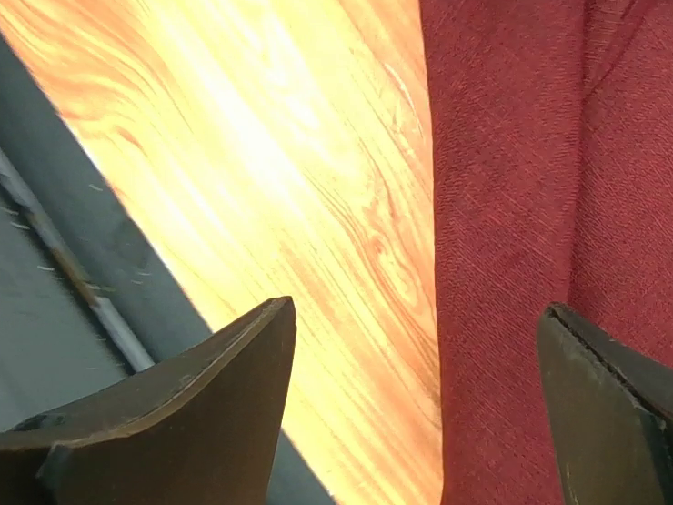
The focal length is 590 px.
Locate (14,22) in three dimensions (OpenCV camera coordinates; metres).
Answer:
(-0.127, -0.092, 0.250)

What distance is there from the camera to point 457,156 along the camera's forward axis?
0.209 m

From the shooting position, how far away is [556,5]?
8.32 inches

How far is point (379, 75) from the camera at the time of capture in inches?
9.04

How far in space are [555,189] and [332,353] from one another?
4.26 inches

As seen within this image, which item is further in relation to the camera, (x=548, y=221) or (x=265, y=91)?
(x=265, y=91)

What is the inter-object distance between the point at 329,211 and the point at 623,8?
13.8 cm

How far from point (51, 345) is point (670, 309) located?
0.820ft

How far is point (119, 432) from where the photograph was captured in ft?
0.243

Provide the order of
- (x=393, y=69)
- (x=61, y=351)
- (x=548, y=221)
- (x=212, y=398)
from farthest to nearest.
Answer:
1. (x=61, y=351)
2. (x=393, y=69)
3. (x=548, y=221)
4. (x=212, y=398)

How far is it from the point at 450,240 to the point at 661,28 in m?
0.119

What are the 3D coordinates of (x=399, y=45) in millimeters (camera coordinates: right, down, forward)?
(25, -81, 228)

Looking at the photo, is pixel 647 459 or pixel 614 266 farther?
pixel 614 266

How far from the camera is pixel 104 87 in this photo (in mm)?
247

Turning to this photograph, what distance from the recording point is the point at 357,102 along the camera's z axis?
0.760 ft

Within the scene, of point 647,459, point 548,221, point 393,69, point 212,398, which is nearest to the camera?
point 647,459

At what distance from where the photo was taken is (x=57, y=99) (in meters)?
0.250

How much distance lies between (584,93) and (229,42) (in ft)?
0.459

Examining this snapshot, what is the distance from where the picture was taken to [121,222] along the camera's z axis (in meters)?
0.258

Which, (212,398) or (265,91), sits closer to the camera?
(212,398)

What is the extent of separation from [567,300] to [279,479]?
0.147 metres

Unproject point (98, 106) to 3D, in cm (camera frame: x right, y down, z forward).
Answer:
(-9.4, -5.9, 24.7)

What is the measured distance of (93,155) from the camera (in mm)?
249
